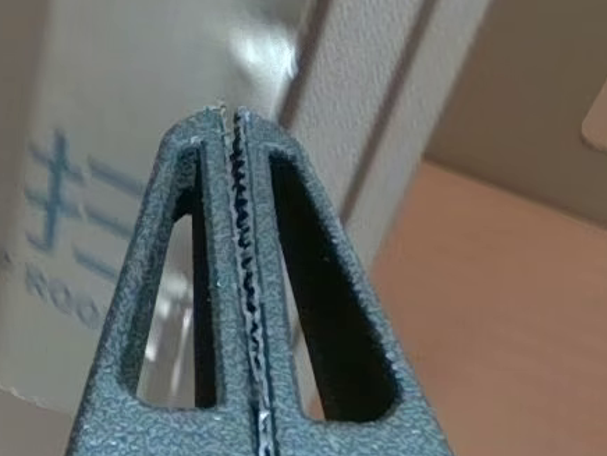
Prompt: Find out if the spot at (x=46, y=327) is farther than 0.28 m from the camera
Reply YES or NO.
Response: NO

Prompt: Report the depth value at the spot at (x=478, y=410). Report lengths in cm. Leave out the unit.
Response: 65.5

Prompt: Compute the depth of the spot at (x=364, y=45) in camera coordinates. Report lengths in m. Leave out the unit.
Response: 0.169

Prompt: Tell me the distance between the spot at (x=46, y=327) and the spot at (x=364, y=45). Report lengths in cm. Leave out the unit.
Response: 7.8

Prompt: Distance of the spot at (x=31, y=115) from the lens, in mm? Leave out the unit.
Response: 133

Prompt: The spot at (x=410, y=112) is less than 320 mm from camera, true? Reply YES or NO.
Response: YES

